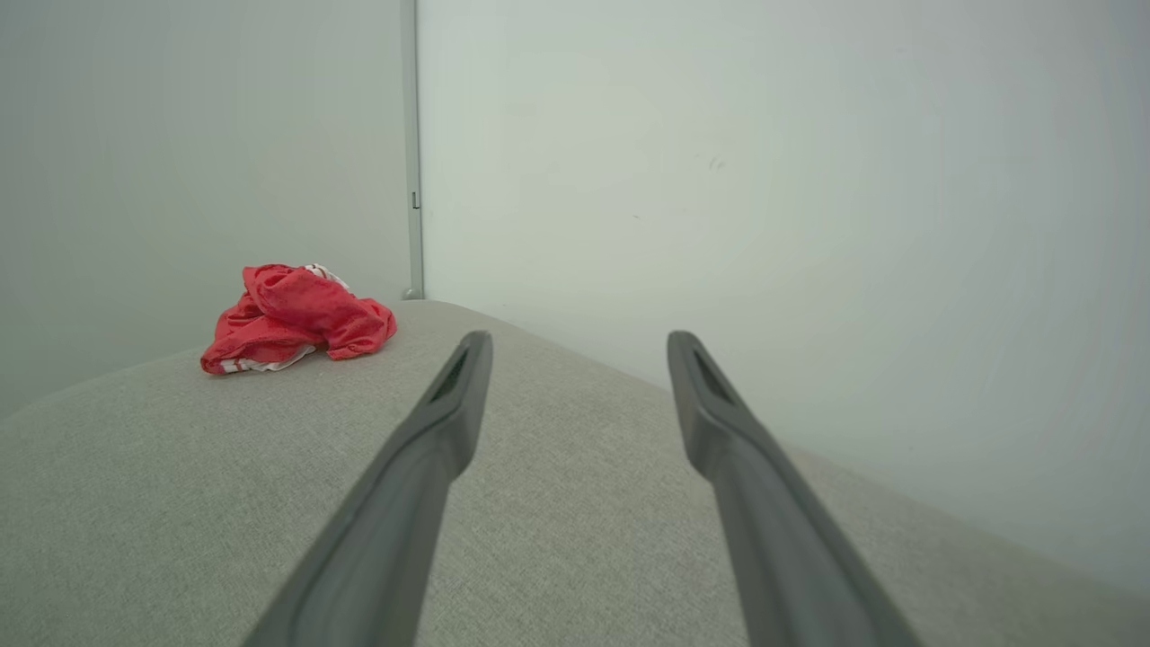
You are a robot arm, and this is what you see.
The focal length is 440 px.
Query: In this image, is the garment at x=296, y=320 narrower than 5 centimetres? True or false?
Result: false
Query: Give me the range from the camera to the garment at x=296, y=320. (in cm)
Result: 43.1 centimetres
